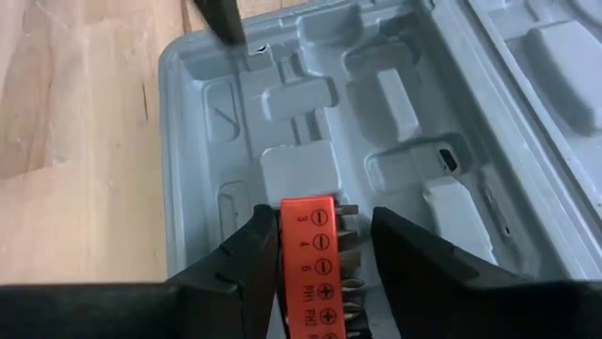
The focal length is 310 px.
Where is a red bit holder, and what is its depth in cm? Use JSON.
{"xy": [318, 259], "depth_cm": 9.8}
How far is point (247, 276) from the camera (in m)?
0.061
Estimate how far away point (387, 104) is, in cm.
13.2
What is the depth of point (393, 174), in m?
0.125
